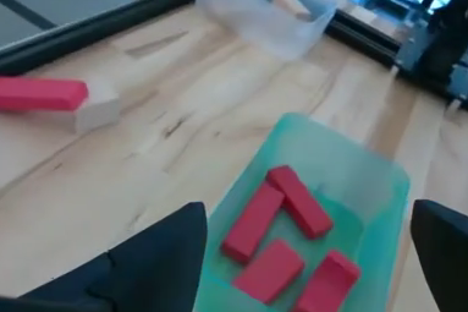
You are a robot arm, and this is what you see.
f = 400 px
To be level with the red block @ 310,218, the gripper must still advance 20.9 centimeters.
The estimated depth of the teal tray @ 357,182 from the camera is 38.0 centimeters.
Horizontally, the teal tray is offset from the gripper to the right.
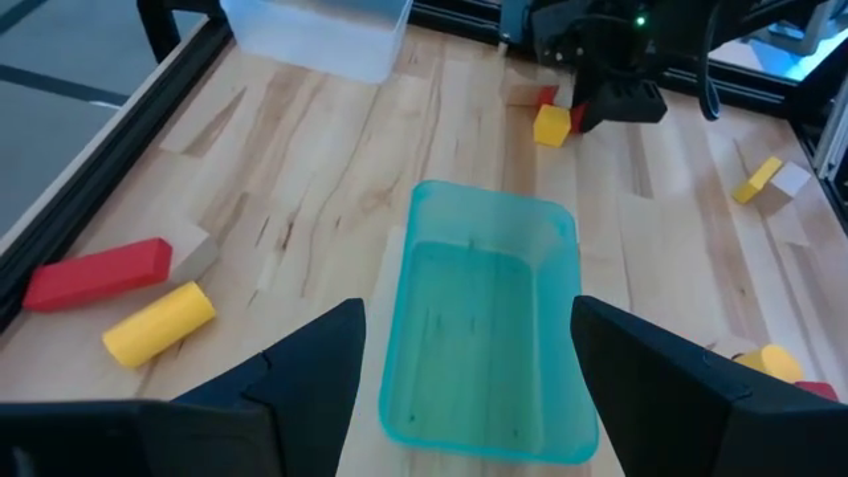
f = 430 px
To be level with the yellow cylinder @ 175,316, the gripper must still advance 14.8 centimeters.
The estimated depth of the yellow block @ 551,125 from the camera is 46.0 centimeters.
Horizontally, the yellow block @ 551,125 is offset from the gripper to the right.
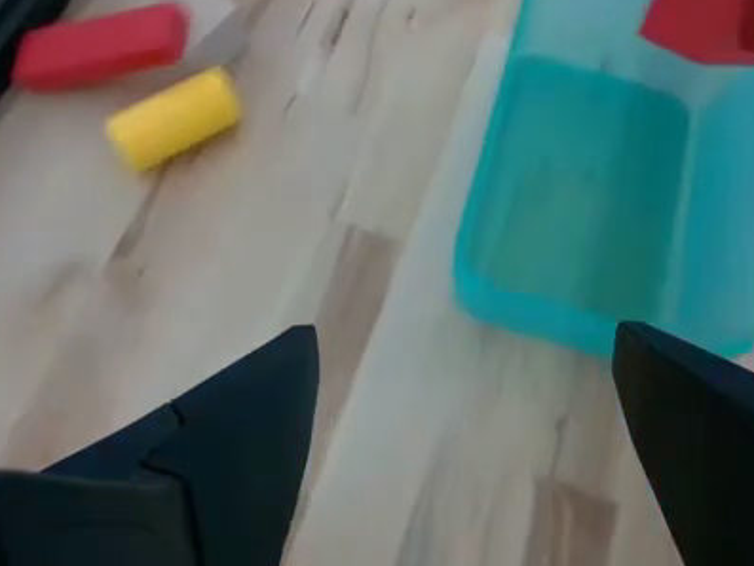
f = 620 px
To be level with the yellow cylinder @ 194,109, the gripper must still advance 20.9 centimeters.
Horizontally, the yellow cylinder @ 194,109 is offset from the gripper to the left.
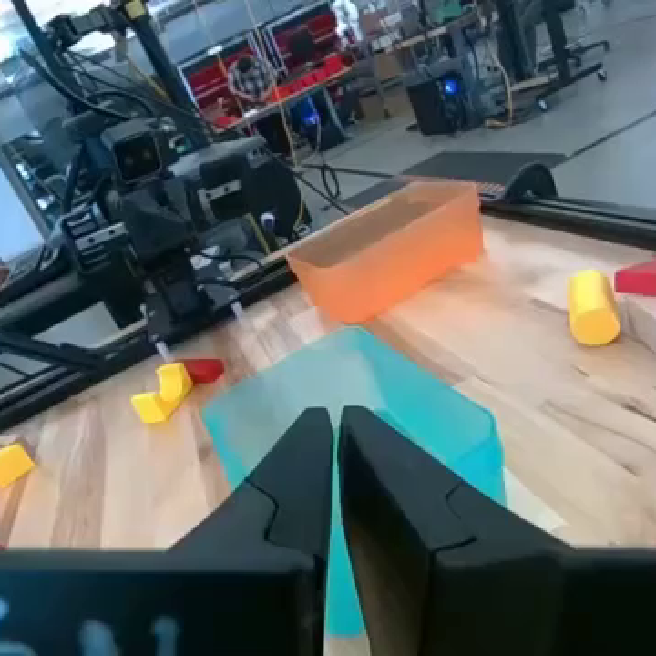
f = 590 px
To be level with the teal tray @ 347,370, the gripper must still advance 30.1 centimeters.
Horizontally, the yellow cylinder is offset from the gripper to the right.
